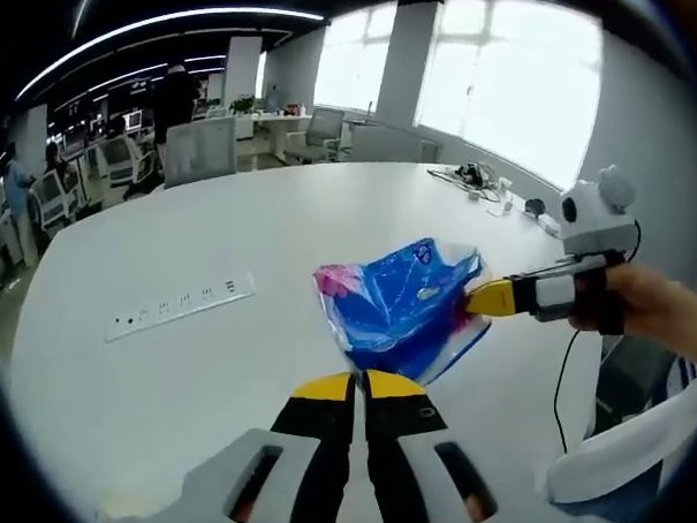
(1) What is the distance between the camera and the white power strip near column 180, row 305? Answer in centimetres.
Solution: 31.5 centimetres.
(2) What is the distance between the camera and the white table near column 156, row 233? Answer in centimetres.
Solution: 45.1 centimetres.
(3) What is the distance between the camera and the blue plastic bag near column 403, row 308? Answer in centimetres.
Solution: 15.6 centimetres.
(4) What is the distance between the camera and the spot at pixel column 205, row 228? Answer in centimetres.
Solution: 48.8 centimetres.
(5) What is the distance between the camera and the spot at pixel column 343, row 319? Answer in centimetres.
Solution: 14.1 centimetres.
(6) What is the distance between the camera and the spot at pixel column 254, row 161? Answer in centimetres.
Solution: 344.2 centimetres.
